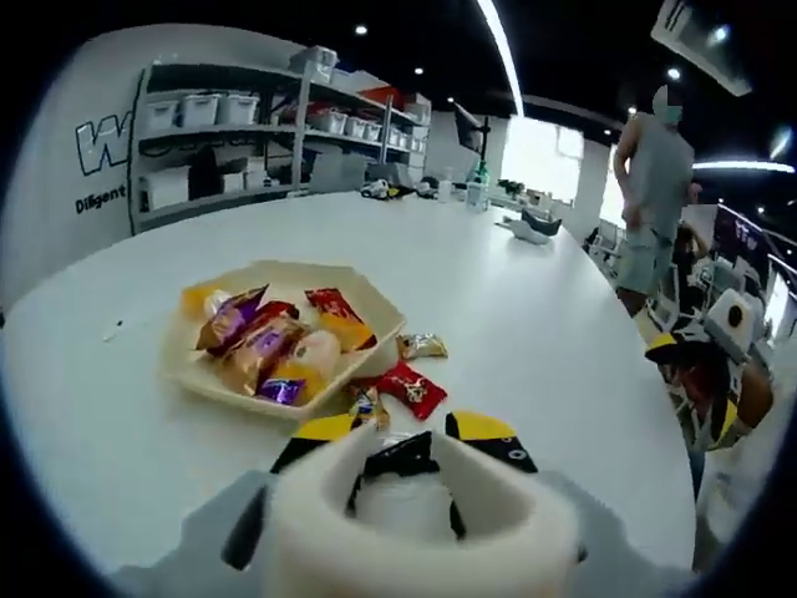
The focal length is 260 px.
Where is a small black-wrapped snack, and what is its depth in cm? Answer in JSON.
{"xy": [396, 452], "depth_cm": 12.4}
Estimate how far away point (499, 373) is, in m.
0.206
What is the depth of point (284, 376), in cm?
14.8
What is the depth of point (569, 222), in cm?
445.7
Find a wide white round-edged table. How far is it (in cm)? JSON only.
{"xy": [537, 360], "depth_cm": 22.6}
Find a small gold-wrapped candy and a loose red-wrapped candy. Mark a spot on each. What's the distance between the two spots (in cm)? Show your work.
Small gold-wrapped candy: pixel (424, 344), depth ≈ 21.5 cm
Loose red-wrapped candy: pixel (412, 388), depth ≈ 16.5 cm
Difference in the image plane ≈ 2.3 cm
Depth difference = 21.5 − 16.5 = 5.0 cm
Distance = √(difference in the image plane² + depth difference²) = √(2.3² + 5.0²) = 5.5 cm
